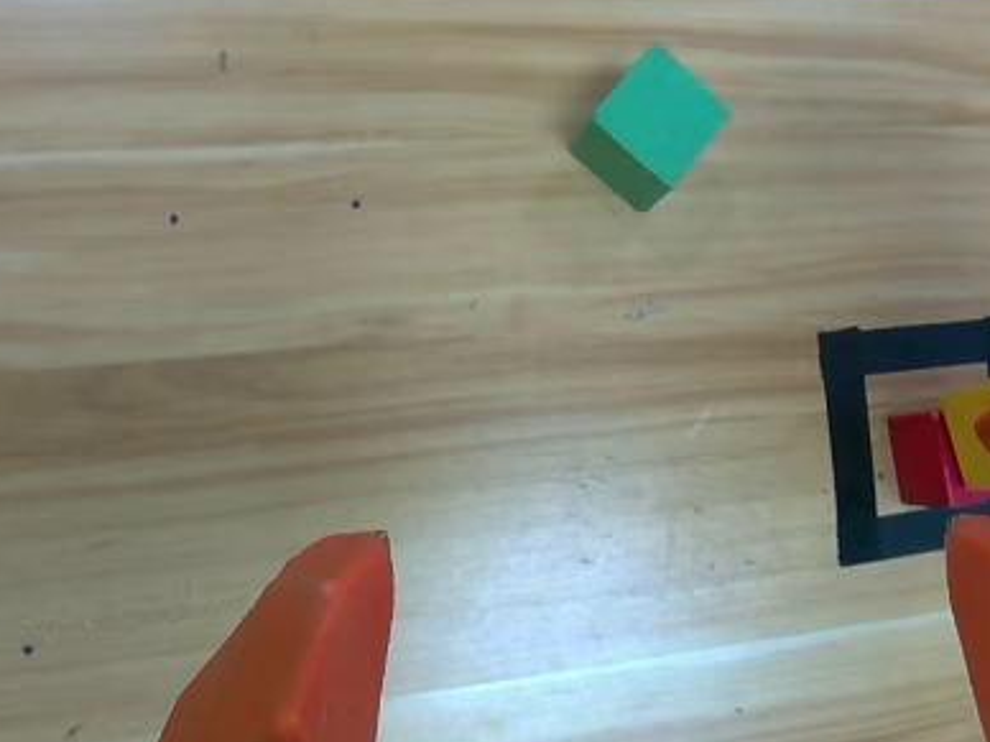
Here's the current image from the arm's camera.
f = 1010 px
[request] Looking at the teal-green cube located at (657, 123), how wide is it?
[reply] 5.4 cm.
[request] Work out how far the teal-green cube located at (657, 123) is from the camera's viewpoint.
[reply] 37.4 cm.
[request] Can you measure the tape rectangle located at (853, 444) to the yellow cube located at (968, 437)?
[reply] 5.7 cm.
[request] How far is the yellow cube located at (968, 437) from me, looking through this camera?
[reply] 39.6 cm.
